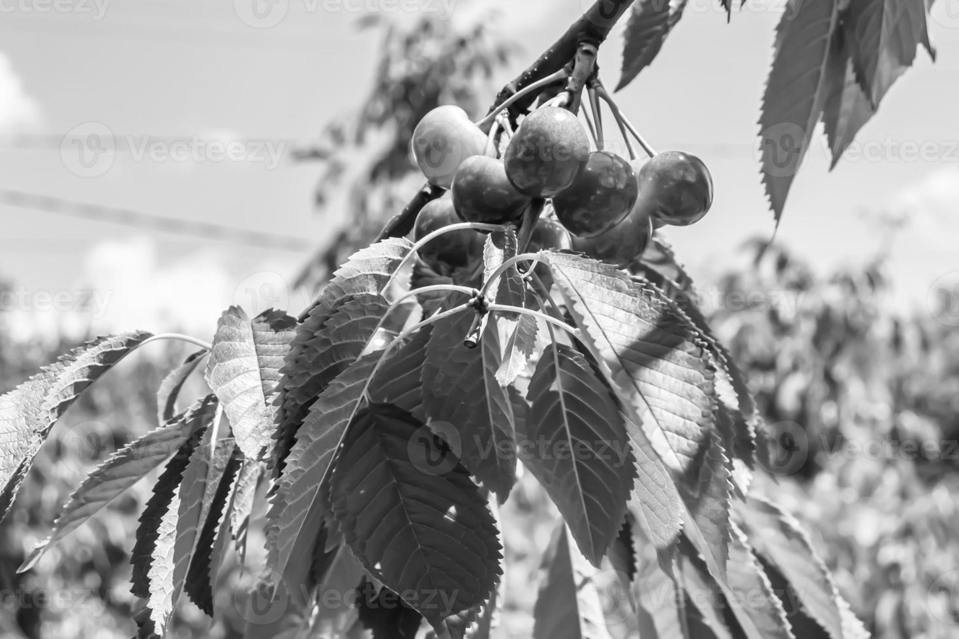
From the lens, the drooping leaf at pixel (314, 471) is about 294 mm away.
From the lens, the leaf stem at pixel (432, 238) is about 331 mm away.
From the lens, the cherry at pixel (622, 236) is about 356 mm away.
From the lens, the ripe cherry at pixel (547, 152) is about 312 mm away.
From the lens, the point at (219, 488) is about 327 mm away.
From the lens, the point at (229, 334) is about 336 mm away.
